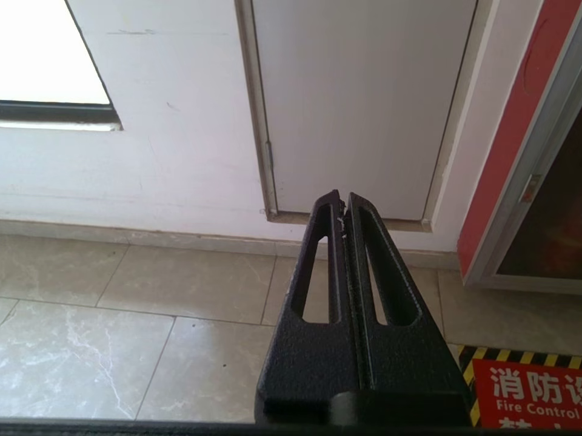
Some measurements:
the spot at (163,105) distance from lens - 112 cm
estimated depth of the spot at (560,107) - 75 cm
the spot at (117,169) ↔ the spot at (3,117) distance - 38 cm
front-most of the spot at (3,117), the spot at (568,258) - The spot at (568,258)
